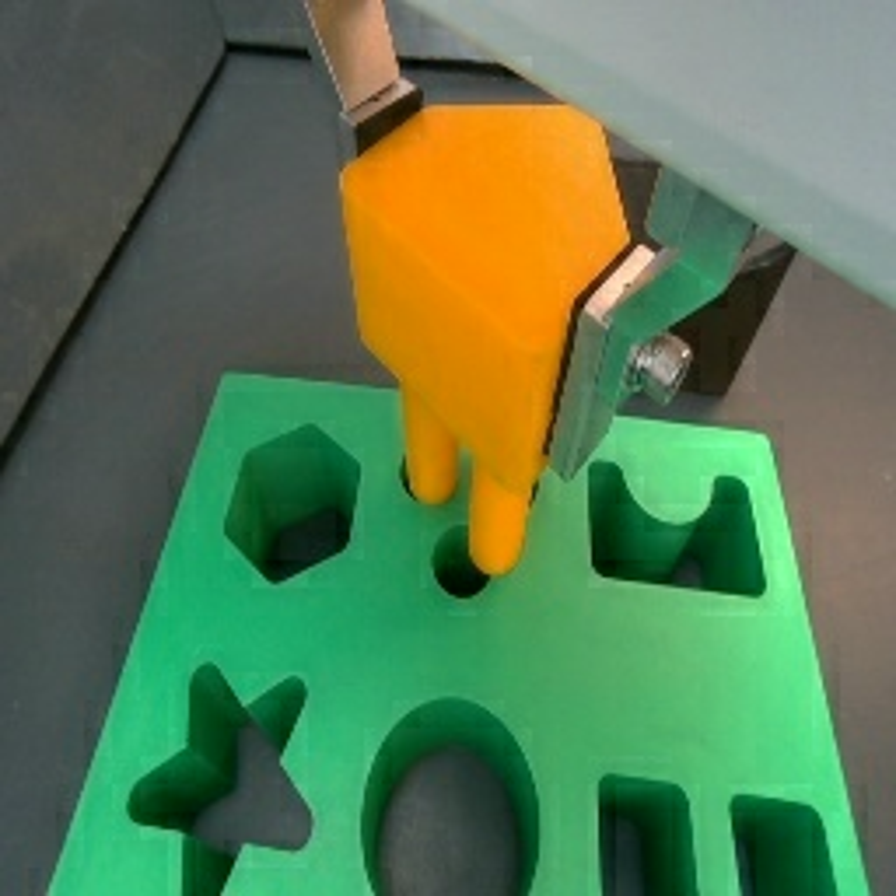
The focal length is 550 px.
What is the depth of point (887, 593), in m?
0.244
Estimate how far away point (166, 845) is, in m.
0.159
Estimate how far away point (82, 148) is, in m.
0.325
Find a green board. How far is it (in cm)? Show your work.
Pixel: (649, 659)
Opposite edges: (138, 637), (810, 637)
Apparent size = 810 - 138 = 672 px
Actual size ≈ 23.0 cm
Depth = focal length * actual size / apparent size = 550 * 23.0 / 672 = 18.8 cm
